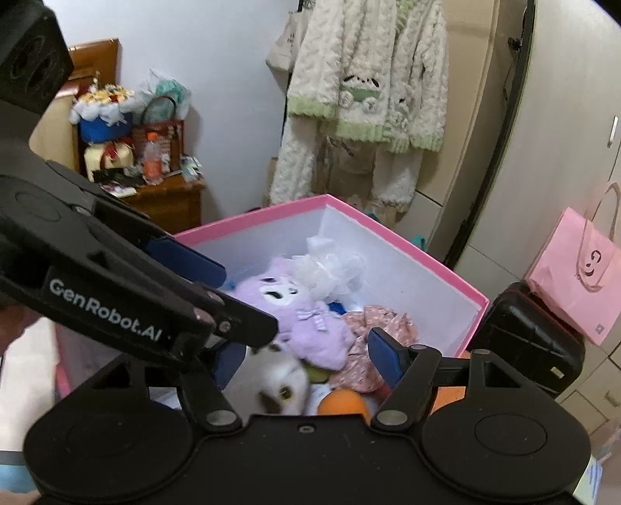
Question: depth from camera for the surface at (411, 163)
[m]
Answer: The depth is 0.990 metres.

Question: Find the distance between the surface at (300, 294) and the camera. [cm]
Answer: Its depth is about 24.1 centimetres.

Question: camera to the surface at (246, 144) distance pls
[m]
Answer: It's about 1.275 metres away.

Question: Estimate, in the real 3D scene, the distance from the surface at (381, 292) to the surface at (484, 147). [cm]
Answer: I'd say 97.9 centimetres.

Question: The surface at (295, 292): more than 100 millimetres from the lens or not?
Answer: yes

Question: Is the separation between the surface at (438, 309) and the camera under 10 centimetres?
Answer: no

